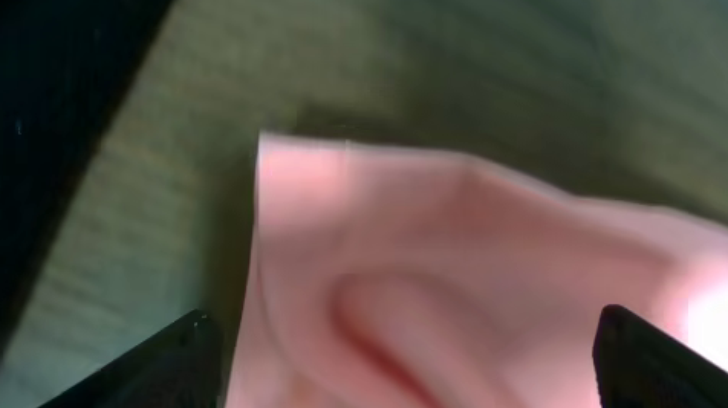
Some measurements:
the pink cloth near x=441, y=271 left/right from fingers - 1.2 cm right
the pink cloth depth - 12.7 cm
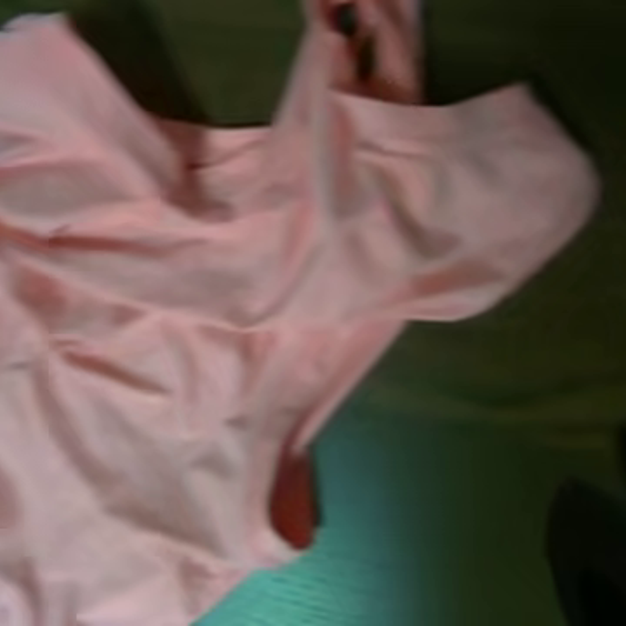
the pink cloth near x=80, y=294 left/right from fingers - 12.1 cm left
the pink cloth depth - 36.4 cm
